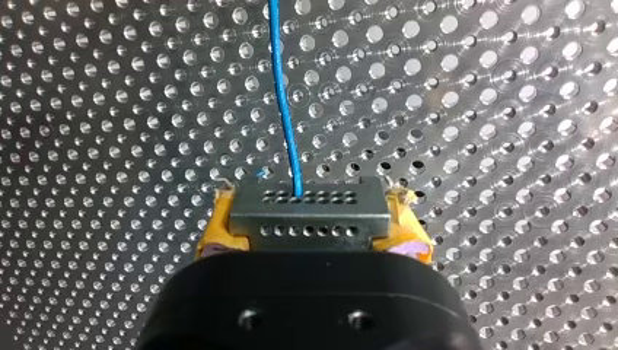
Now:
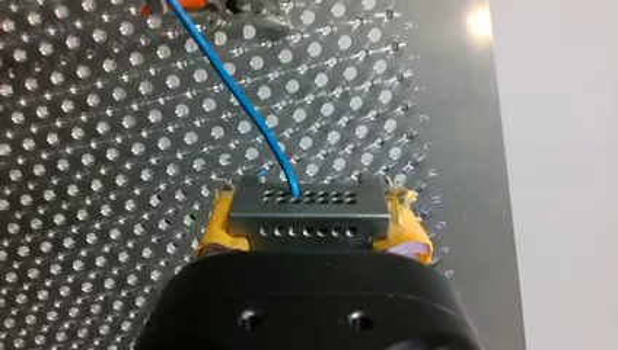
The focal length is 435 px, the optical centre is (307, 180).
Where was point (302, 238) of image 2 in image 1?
moved
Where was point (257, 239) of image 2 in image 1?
moved
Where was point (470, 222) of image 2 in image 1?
out of view
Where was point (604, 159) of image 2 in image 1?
out of view
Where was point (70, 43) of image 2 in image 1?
out of view
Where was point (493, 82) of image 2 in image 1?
out of view
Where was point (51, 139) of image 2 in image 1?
[482, 61]
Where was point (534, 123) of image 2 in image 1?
out of view
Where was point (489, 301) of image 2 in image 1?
out of view
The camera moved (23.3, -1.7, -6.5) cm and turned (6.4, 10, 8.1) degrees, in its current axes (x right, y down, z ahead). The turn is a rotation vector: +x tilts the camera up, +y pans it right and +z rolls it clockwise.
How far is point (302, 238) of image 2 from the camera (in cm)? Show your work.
Same point in image 1: it moved, so can't triangulate
Estimated depth ~ 11.9 cm
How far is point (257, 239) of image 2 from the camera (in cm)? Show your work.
Same point in image 1: it moved, so can't triangulate
Estimated depth ~ 12.0 cm
